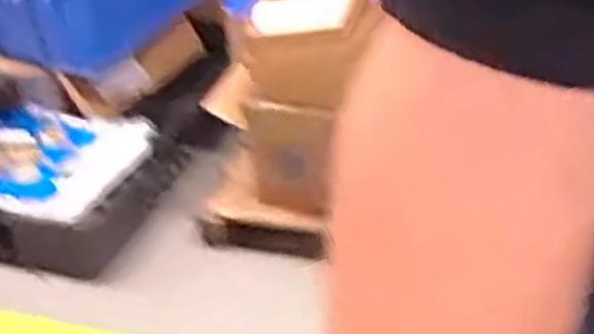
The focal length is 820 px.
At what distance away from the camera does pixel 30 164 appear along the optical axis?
1.699 metres

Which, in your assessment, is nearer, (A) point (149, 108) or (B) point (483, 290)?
(B) point (483, 290)

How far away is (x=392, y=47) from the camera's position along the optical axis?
0.801 feet

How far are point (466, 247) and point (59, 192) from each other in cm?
149.8

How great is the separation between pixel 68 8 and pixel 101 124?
0.860ft

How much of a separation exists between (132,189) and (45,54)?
359 mm

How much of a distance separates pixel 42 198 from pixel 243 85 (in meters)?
0.442

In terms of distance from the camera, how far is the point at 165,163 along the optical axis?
1827mm

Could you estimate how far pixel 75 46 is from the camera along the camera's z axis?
187.6 centimetres

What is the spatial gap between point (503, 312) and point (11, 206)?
4.973 ft

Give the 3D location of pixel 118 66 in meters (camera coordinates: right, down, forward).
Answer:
(-0.402, -0.226, 1.929)

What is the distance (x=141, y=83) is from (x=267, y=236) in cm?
55.4

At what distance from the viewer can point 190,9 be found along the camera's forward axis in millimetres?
2008

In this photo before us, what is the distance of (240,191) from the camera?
1.724m

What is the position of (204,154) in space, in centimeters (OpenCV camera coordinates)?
(-20.5, -2.7, 186.9)

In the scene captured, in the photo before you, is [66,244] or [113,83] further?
[113,83]

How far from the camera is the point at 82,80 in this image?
1898 millimetres

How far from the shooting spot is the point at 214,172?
1857 millimetres

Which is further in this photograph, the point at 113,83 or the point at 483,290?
the point at 113,83

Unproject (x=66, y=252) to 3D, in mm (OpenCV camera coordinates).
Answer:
(-458, 173, 1698)

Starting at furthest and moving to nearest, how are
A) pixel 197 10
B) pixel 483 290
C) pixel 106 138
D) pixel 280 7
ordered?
pixel 197 10, pixel 106 138, pixel 280 7, pixel 483 290

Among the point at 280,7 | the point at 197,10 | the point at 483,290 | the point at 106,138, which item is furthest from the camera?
the point at 197,10

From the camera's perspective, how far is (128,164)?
5.755ft
